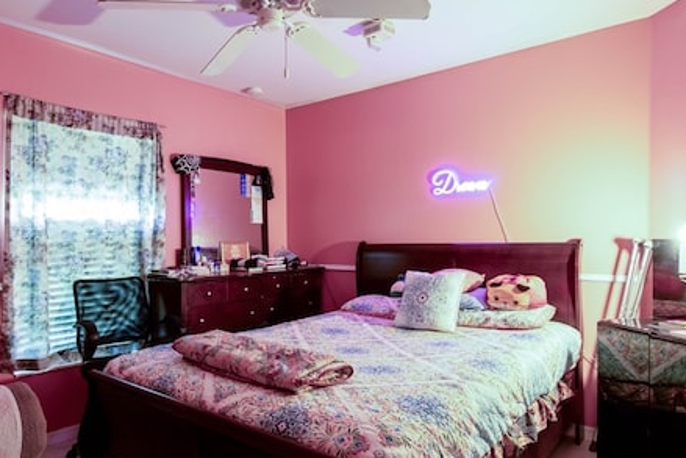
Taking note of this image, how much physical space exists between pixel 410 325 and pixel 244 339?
1318 mm

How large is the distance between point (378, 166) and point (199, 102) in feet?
5.98

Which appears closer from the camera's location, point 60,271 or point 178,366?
point 178,366

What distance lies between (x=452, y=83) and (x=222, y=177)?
7.51 feet

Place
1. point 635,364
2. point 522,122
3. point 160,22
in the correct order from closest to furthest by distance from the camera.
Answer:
point 635,364
point 160,22
point 522,122

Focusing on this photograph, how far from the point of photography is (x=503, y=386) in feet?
7.16

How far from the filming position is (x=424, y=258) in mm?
4170

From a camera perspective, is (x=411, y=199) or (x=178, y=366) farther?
(x=411, y=199)

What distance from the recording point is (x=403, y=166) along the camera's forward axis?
14.7 ft

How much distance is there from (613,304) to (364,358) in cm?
204

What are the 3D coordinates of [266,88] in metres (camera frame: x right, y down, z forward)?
(-0.76, -1.37, 4.62)

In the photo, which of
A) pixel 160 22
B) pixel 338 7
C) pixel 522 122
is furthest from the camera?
pixel 522 122

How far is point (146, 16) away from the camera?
3115mm

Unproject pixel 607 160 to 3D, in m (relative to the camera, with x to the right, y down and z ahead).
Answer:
(1.89, -0.48, 3.46)

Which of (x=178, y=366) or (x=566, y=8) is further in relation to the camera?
(x=566, y=8)

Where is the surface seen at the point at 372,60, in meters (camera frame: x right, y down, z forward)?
(0.24, -1.40, 4.00)

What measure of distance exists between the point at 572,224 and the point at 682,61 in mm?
1198

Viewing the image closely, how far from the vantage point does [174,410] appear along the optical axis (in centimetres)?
191

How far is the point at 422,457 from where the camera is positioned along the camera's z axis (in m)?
1.52

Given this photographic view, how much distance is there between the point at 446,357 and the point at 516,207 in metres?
1.78

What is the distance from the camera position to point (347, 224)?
486cm

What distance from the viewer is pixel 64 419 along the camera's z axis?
3.31 m

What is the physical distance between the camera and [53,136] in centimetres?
336
